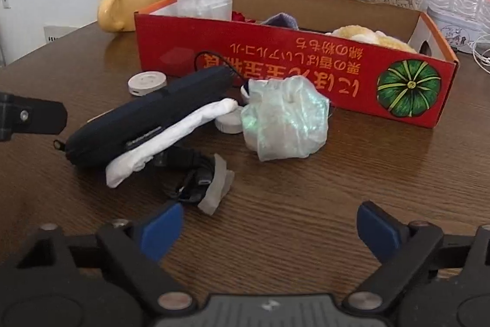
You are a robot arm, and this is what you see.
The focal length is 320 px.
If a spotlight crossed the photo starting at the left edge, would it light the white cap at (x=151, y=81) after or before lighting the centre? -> before
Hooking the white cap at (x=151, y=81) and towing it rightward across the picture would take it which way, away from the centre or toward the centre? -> toward the centre
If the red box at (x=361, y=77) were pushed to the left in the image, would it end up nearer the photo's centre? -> yes
